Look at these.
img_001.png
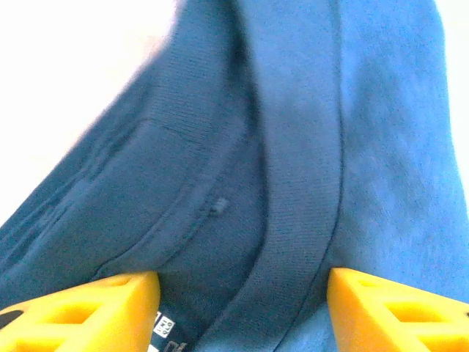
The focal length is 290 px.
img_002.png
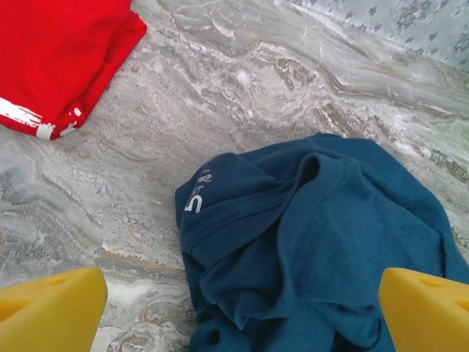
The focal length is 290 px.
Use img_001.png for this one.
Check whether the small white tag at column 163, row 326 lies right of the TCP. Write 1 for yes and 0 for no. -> 0
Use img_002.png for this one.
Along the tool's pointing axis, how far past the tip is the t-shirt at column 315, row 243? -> 3 inches
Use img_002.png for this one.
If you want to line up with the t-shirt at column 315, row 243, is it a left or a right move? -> right
